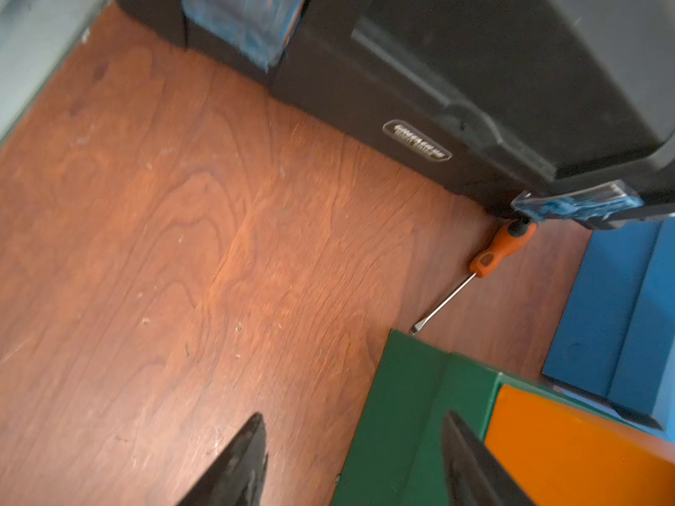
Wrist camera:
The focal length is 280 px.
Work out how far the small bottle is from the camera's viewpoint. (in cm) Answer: Not in the image.
